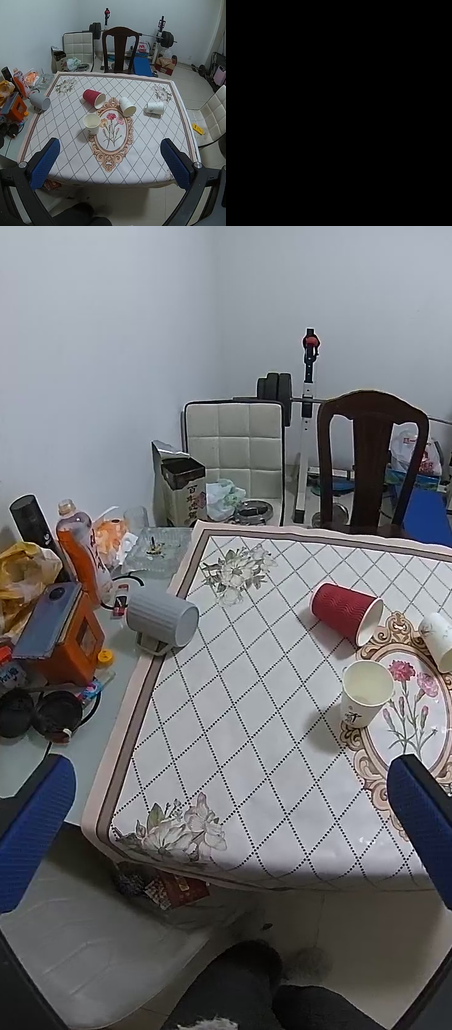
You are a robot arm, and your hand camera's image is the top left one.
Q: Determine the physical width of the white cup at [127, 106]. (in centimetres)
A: 6 centimetres.
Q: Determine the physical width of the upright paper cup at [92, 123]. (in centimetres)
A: 7 centimetres.
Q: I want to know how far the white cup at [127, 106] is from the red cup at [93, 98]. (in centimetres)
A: 17 centimetres.
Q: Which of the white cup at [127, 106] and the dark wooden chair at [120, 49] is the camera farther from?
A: The dark wooden chair.
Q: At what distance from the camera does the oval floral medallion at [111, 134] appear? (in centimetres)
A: 57 centimetres.
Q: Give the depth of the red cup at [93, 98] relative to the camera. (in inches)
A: 24 inches.
